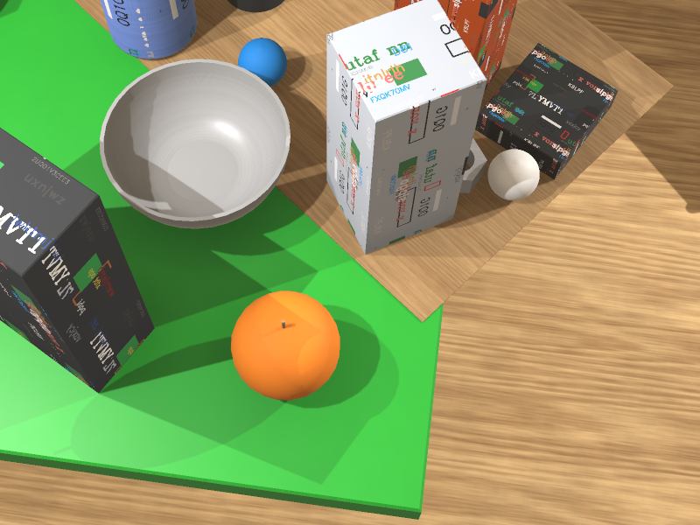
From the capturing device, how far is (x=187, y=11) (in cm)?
82.9

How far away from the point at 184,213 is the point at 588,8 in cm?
128.0

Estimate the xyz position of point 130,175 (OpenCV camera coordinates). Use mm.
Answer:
(-169, -67, 785)

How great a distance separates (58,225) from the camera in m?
0.560

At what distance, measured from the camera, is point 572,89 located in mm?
820

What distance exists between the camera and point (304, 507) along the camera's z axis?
1.462 m

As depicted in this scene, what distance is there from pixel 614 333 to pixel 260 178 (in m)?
0.943

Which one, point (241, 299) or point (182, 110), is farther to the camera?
point (182, 110)

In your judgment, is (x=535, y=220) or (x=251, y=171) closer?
(x=251, y=171)

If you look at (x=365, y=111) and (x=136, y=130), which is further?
(x=136, y=130)

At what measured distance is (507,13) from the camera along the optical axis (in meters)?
0.772

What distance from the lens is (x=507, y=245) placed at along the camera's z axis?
1647 mm

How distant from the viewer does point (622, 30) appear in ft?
6.021

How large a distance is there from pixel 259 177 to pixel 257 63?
0.094 m

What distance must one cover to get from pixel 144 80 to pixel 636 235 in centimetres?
107.9

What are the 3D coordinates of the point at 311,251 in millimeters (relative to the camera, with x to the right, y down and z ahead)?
(-29, -8, 783)

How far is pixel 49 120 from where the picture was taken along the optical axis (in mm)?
828
